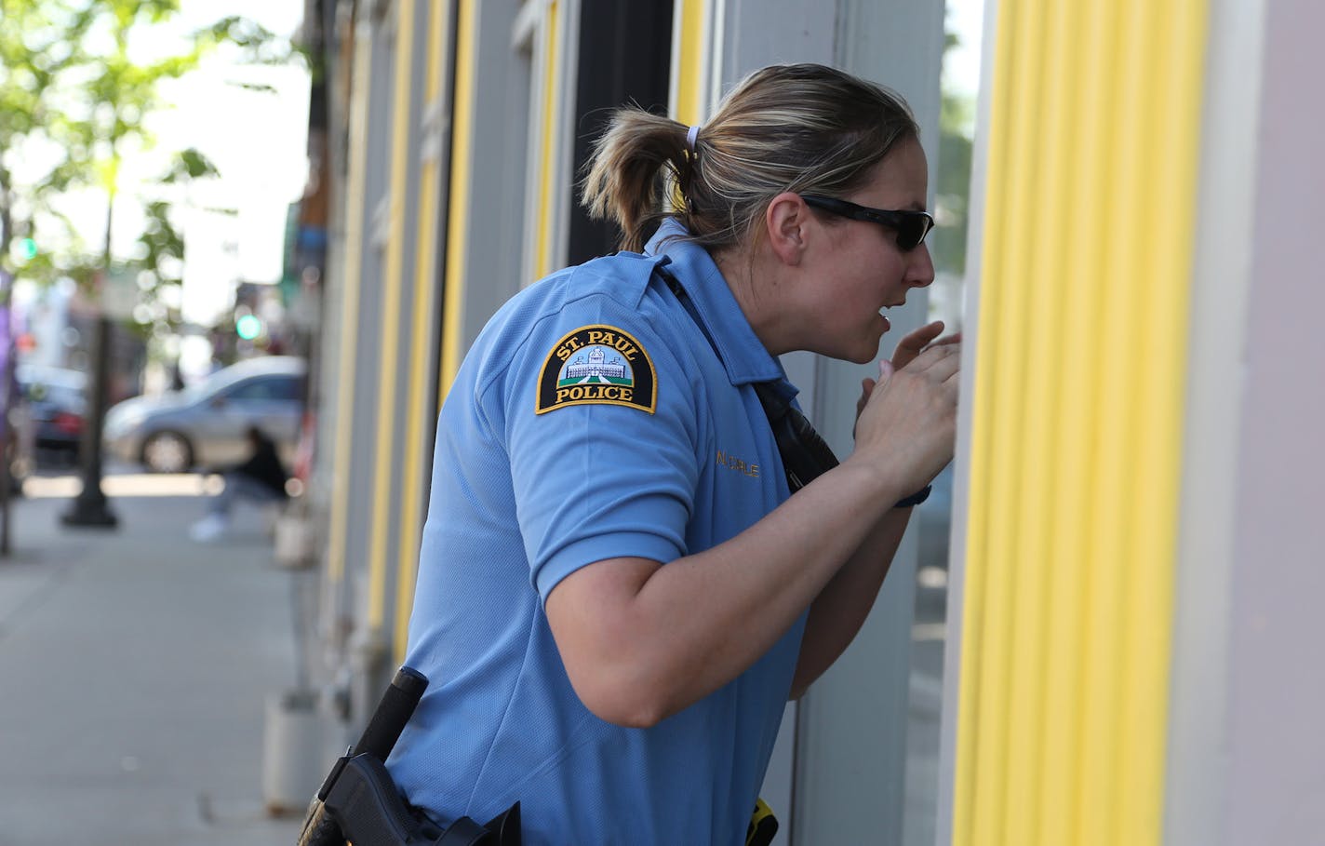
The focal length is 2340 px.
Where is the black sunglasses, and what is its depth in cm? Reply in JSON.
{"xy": [881, 216], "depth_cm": 202.3}
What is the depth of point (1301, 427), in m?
1.462
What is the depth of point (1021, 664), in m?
1.667
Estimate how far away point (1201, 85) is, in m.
1.518
